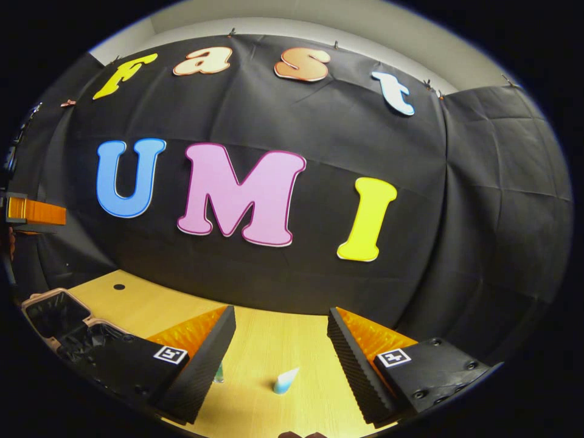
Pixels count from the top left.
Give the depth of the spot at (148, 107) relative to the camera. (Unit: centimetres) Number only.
45.7

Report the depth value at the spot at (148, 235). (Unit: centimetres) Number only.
55.9

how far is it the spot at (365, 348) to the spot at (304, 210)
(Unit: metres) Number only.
0.527

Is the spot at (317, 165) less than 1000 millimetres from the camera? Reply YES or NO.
YES

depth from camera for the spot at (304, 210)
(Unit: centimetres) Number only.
59.4

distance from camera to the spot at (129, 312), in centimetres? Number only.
41.7

